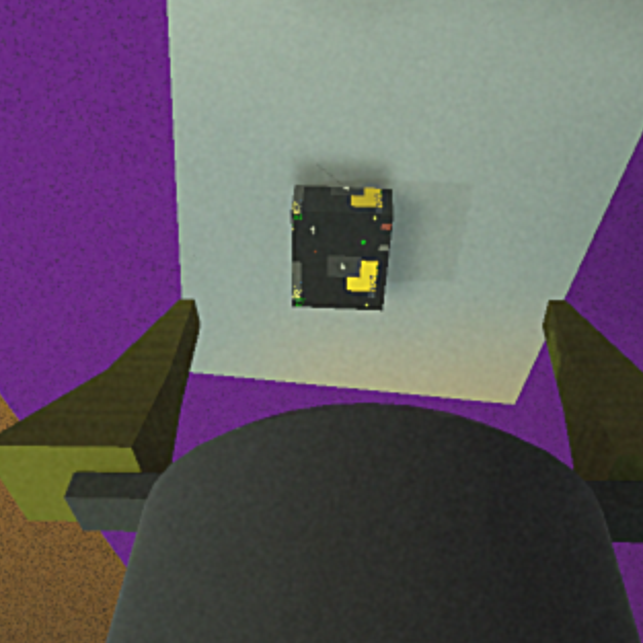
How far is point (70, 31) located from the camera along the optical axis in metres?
0.268

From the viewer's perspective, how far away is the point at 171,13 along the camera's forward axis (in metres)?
0.260

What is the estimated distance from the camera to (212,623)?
0.075 meters

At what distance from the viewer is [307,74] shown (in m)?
0.276

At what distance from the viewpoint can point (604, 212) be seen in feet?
1.050

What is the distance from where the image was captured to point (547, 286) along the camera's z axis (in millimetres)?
356

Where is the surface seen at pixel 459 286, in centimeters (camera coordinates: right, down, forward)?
(7.7, -2.0, 35.9)

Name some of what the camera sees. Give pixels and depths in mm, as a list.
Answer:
- box [339,247]: 313 mm

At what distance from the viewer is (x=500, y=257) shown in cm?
34.3

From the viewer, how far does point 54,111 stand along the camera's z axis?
0.968ft
